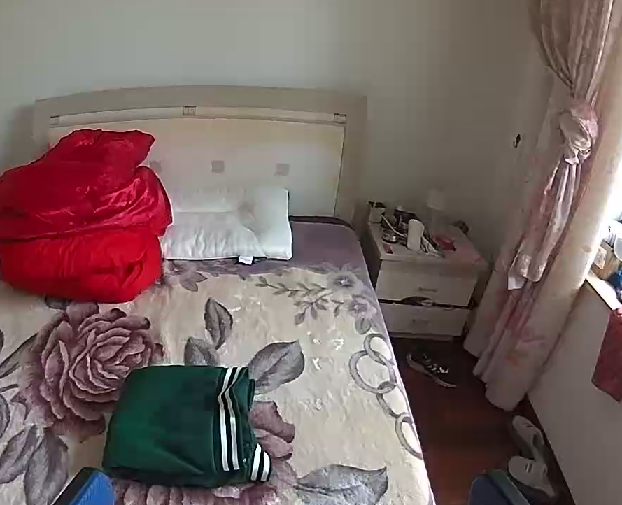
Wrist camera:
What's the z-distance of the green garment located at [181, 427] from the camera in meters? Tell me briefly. Maybe 0.87m.
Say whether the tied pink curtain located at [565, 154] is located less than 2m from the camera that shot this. yes
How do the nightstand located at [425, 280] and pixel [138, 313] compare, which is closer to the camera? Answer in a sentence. It's pixel [138, 313].
